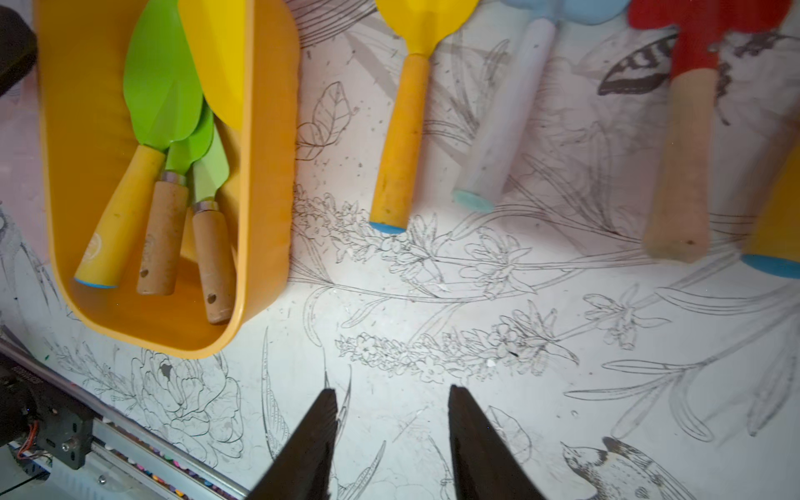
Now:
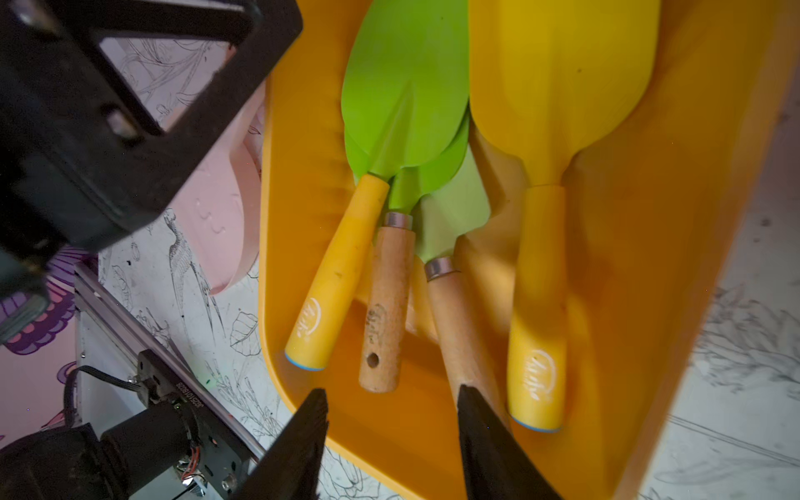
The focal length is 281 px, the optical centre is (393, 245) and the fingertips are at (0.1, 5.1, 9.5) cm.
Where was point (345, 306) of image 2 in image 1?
[127, 240]
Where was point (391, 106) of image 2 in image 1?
[163, 98]
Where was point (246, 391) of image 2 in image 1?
[85, 354]
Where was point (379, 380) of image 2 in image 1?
[148, 285]
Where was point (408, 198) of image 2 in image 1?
[181, 162]
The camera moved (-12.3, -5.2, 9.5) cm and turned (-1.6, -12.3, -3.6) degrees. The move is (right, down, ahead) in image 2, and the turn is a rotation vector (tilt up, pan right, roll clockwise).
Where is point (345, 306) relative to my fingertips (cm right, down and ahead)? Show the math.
Match in image 1: (127, 240)
Lens distortion: small
Corrected for the turn = (127, 240) rotated by (1.6, 12.3, 3.6) degrees = (224, 221)
Disparity in x = 224 - 345 = -121 px
Pixels from centre = 224 - 393 = -169 px
Depth = (focal length * move right - pixels from centre * move ahead) / disparity = (281 * (-12.3) - (-169) * 9.5) / (-121) = (-3456.3 - (-1605.5)) / (-121) = -1850.8 / (-121) = 15.3 cm
Right of the camera ≈ -2.6 cm
Down from the camera ≈ 3.1 cm
From the fingertips = (right, down, depth) - fingertips = (-2.6, 3.1, 15.3) - (0.1, 5.1, 9.5) = (-2.7, -2.0, 5.8) cm
Between the fingers? no
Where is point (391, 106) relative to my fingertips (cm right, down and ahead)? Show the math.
Match in image 1: (163, 98)
Lens distortion: small
Corrected for the turn = (163, 98) rotated by (1.6, 12.3, 3.6) degrees = (256, 97)
Disparity in x = 256 - 391 = -135 px
Pixels from centre = 256 - 393 = -137 px
Depth = (focal length * move right - pixels from centre * move ahead) / disparity = (281 * (-12.3) - (-137) * 9.5) / (-135) = (-3456.3 - (-1301.5)) / (-135) = -2154.8 / (-135) = 16.0 cm
Right of the camera ≈ -0.1 cm
Down from the camera ≈ -7.4 cm
From the fingertips = (right, down, depth) - fingertips = (-0.1, -7.4, 16.0) - (0.1, 5.1, 9.5) = (-0.2, -12.5, 6.5) cm
Between the fingers? no
